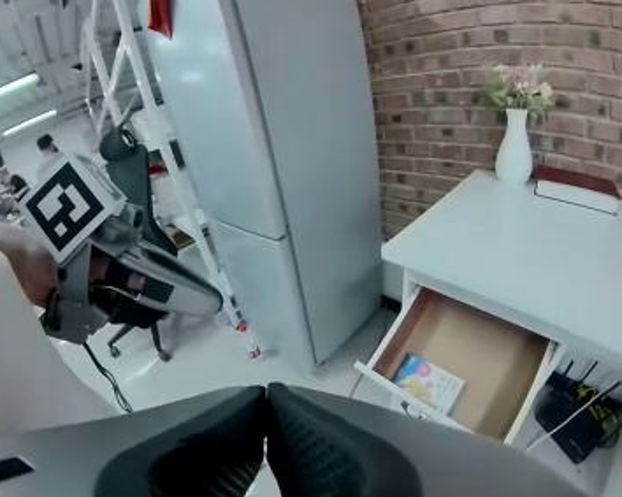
> what is the distance from camera to the surface at (136,67) minus the distance to the drawer at (471,360)
No need to be exact.
Around 24 centimetres
> What distance separates the surface at (65,41) from the camera? No need to be exact.
Around 203 centimetres
> What is the distance between the camera and the surface at (285,288)? No need to be exact.
Around 91 centimetres
> The surface at (215,341) vs the surface at (462,153): how much deeper into the scene is the first? No need to be exact.
Around 54 centimetres
> what's the real distance the drawer at (471,360) to the surface at (65,41)
No need to be exact.
Around 488 centimetres
> Find out if the surface at (72,332) is farther than 8 centimetres from the camera
Yes
> Along the viewing direction, how far away is the surface at (369,58)? No need to be exact.
Around 92 centimetres
